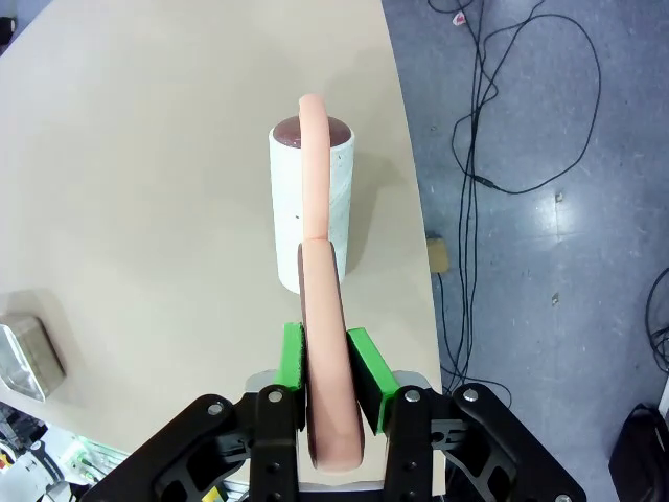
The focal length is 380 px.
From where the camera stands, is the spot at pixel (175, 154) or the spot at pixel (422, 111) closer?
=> The spot at pixel (175, 154) is closest.
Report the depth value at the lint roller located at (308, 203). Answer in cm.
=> Maybe 17.2 cm.
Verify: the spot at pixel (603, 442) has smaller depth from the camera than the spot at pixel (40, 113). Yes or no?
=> no
